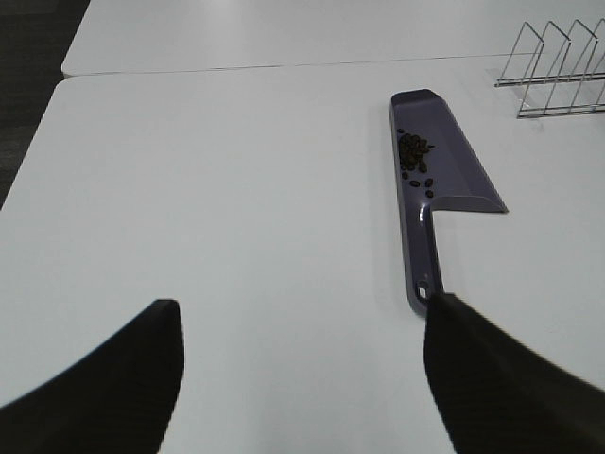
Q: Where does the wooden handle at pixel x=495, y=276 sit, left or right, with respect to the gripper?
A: Not in this picture
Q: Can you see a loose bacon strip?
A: No
